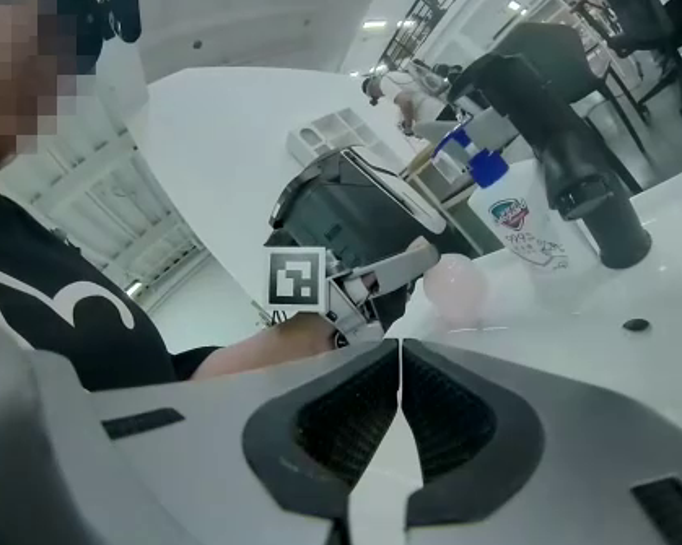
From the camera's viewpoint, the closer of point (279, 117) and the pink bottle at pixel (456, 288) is the pink bottle at pixel (456, 288).
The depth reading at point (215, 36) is 354.9 cm.
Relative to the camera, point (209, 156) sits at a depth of 190.1 cm.
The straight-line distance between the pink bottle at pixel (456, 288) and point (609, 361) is 17.9 cm.
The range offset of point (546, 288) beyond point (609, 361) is 7.7 cm.
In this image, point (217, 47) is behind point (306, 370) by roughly 374.0 cm.
